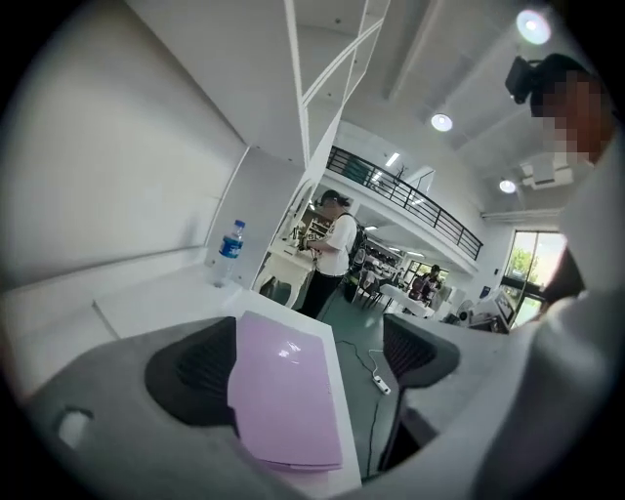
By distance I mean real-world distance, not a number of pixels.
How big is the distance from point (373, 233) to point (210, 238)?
5199 millimetres

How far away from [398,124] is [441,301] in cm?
491.6

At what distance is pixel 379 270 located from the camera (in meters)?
3.90

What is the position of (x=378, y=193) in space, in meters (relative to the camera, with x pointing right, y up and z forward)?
(1.907, 1.553, 3.859)

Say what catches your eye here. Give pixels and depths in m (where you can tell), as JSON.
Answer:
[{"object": "lilac book", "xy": [284, 391]}, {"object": "person", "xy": [332, 255], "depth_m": 1.304}]

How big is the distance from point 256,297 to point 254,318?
6.87 inches

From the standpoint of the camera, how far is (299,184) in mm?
495

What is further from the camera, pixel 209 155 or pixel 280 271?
pixel 280 271

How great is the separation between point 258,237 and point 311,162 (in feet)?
1.08

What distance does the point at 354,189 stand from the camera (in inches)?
154.10

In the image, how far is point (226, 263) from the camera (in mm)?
417

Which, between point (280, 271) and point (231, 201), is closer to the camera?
point (231, 201)

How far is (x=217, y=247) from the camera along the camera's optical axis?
51.7cm

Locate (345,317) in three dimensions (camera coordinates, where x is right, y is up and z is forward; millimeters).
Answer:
(634, -1314, 2586)

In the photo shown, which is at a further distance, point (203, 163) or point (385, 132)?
point (385, 132)

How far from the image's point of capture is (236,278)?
0.53 metres

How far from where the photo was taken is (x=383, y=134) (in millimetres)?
3496

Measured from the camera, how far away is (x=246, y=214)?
503 millimetres
